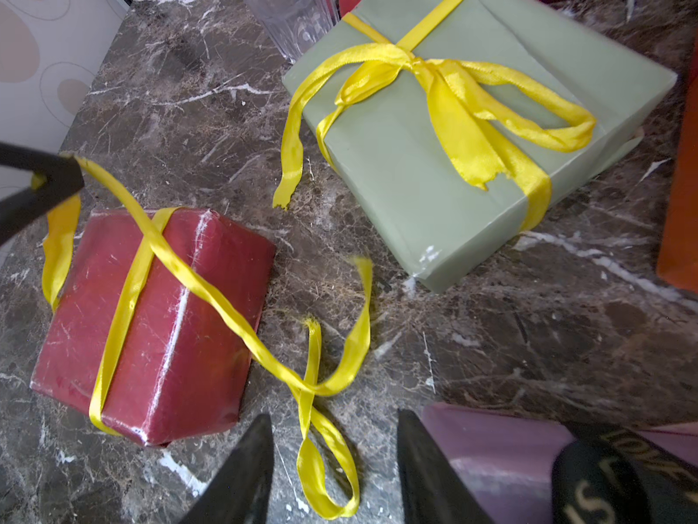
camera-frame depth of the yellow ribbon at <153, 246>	169 millimeters
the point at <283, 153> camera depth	246 millimeters
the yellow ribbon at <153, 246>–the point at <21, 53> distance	562 millimeters
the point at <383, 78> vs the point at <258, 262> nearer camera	the point at <383, 78>
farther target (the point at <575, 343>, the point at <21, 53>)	the point at <21, 53>
